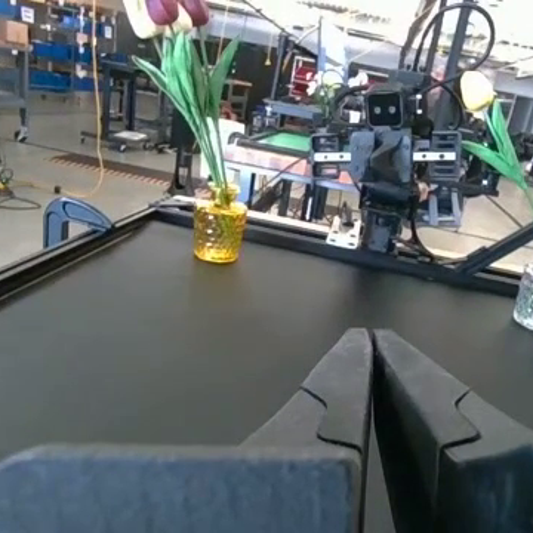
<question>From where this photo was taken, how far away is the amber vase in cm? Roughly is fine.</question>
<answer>63</answer>
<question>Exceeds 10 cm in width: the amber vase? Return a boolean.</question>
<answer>False</answer>
